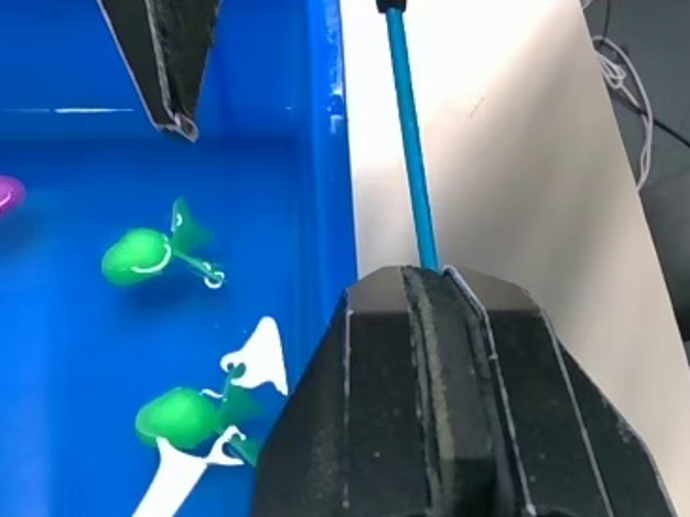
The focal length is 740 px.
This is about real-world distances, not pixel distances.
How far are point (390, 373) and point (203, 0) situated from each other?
0.06m

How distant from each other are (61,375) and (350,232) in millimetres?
110

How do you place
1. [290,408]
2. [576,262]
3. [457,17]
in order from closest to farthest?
[290,408] → [576,262] → [457,17]

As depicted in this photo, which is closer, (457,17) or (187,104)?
(187,104)

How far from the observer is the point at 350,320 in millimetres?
71

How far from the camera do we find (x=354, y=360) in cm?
6.7

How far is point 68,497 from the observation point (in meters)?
0.22

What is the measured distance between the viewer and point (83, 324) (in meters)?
0.25

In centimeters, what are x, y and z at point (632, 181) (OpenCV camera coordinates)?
(12.8, -3.4, 32.6)

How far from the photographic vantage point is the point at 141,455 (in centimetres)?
22.7

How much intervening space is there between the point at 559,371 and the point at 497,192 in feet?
0.85

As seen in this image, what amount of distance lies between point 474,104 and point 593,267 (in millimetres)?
98

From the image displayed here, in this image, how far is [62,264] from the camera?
0.26 meters

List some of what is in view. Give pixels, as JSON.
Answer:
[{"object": "handle", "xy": [405, 128]}]

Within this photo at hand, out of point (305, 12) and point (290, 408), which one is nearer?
point (290, 408)

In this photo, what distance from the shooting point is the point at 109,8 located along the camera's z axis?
0.285 ft

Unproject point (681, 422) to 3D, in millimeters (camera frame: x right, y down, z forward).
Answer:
(125, 60, 263)

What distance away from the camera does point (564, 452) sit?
0.06 m
